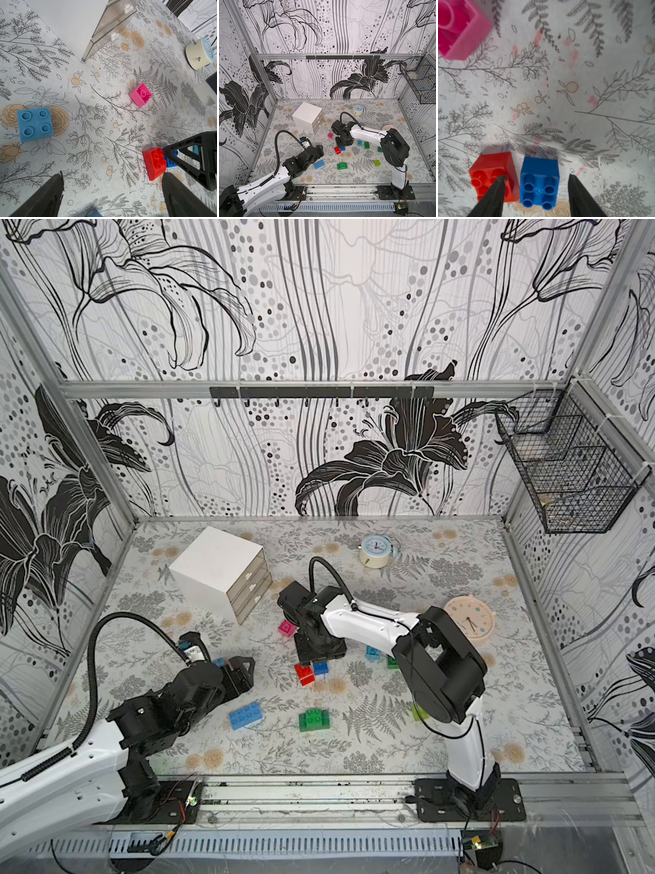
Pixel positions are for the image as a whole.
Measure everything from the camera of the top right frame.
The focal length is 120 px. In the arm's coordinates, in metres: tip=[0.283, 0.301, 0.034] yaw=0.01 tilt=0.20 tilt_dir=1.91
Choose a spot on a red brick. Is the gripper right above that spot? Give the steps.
Red brick: pixel (493, 165)
Going straight down, the gripper lands at: (537, 177)
Gap right in the image ≈ -0.037 m
Gap up in the image ≈ 0.006 m
Image right, in the arm's axes = (cos(yaw), sin(yaw)) = (cos(0.01), sin(0.01)) = (1.000, 0.010)
Image up, in the arm's axes = (-sin(yaw), cos(yaw)) = (-0.010, 1.000)
Move = gap right × image right + gap up × image up = -0.037 × (1.000, 0.010) + 0.006 × (-0.010, 1.000) = (-0.037, 0.006) m
Goal = tip + move = (0.283, 0.301) + (-0.037, 0.006) = (0.246, 0.307) m
Distance to move = √((-0.037)² + 0.006²) = 0.037 m
Lined up (within 0.02 m)? 0.037 ≥ 0.02, so no
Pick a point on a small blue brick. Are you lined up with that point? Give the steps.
Small blue brick: pixel (539, 184)
Going straight down, the gripper lands at: (537, 177)
Gap right in the image ≈ 0.002 m
Gap up in the image ≈ -0.006 m
Image right, in the arm's axes = (cos(yaw), sin(yaw)) = (cos(0.01), sin(0.01)) = (1.000, 0.010)
Image up, in the arm's axes = (-sin(yaw), cos(yaw)) = (-0.010, 1.000)
Move = gap right × image right + gap up × image up = 0.002 × (1.000, 0.010) + (-0.006) × (-0.010, 1.000) = (0.002, -0.006) m
Goal = tip + move = (0.283, 0.301) + (0.002, -0.006) = (0.285, 0.295) m
Distance to move = √(0.002² + (-0.006)²) = 0.006 m
Lined up (within 0.02 m)? 0.006 < 0.02, so yes
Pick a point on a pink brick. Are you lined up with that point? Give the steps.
Pink brick: pixel (445, 25)
Going straight down, the gripper lands at: (537, 177)
Gap right in the image ≈ -0.053 m
Gap up in the image ≈ 0.100 m
Image right, in the arm's axes = (cos(yaw), sin(yaw)) = (cos(0.01), sin(0.01)) = (1.000, 0.010)
Image up, in the arm's axes = (-sin(yaw), cos(yaw)) = (-0.010, 1.000)
Move = gap right × image right + gap up × image up = -0.053 × (1.000, 0.010) + 0.100 × (-0.010, 1.000) = (-0.054, 0.099) m
Goal = tip + move = (0.283, 0.301) + (-0.054, 0.099) = (0.229, 0.400) m
Distance to move = √((-0.054)² + 0.099²) = 0.113 m
Lined up (within 0.02 m)? 0.113 ≥ 0.02, so no
